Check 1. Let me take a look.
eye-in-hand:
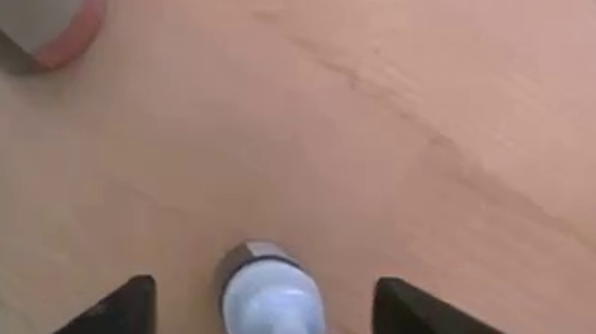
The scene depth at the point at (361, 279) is 14 cm.
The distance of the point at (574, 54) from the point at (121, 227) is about 11 cm.
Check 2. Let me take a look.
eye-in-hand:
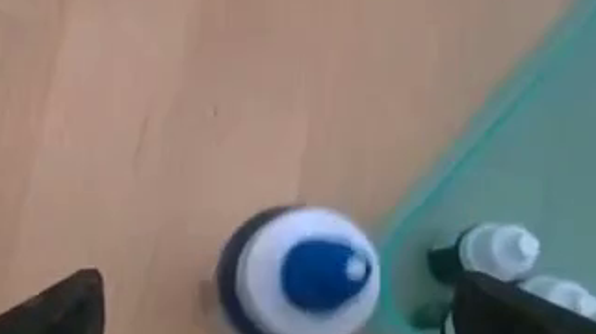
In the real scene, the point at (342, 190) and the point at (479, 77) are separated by 7 cm, point to point.
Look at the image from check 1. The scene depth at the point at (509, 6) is 15 cm.
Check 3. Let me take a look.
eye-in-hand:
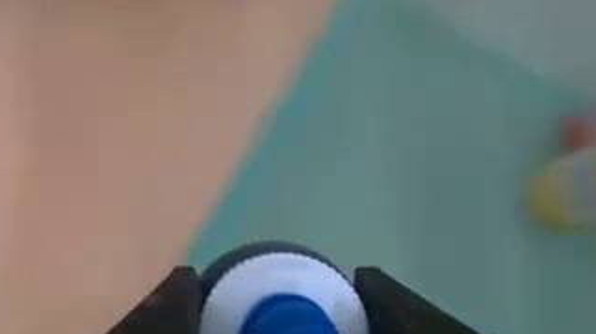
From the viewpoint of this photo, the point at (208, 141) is 31 cm away.
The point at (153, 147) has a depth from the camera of 31 cm.
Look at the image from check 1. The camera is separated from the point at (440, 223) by 14 cm.
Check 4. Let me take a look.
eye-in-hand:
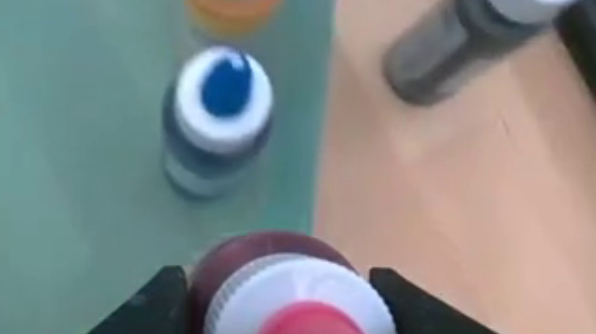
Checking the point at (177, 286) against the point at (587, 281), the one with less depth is the point at (177, 286).
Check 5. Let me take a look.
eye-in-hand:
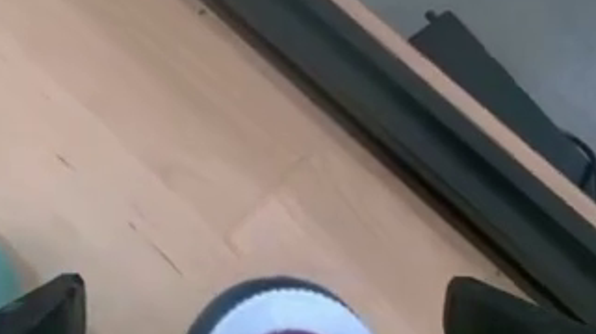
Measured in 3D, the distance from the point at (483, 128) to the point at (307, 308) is 11 cm.
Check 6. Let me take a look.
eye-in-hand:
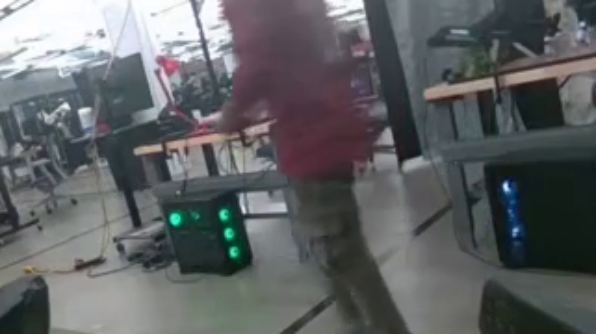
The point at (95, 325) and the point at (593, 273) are 243 cm apart.
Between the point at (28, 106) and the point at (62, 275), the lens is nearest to the point at (62, 275).
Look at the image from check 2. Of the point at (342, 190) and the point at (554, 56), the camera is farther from the point at (554, 56).
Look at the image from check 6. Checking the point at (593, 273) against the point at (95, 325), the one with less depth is the point at (593, 273).
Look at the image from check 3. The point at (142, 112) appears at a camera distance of 31 cm.
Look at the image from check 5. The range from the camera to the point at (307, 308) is 8 cm.
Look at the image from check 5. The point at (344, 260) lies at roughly 19 cm from the camera.
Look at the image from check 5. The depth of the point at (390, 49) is 19 cm.
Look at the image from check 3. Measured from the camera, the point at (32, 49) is 31 cm away.
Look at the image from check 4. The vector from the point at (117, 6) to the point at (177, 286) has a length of 21 cm.
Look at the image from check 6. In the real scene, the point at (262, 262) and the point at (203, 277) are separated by 38 cm, point to point.
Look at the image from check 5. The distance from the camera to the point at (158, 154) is 20 cm.
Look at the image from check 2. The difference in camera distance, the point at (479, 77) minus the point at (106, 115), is 4 cm.
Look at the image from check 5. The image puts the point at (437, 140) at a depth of 18 cm.
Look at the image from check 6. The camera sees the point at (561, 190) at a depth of 260 cm.
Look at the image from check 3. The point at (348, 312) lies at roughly 9 cm from the camera.
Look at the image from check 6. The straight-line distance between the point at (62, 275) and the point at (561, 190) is 328 cm.
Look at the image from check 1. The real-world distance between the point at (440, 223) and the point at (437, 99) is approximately 3 cm.
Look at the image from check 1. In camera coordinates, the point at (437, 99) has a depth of 15 cm.
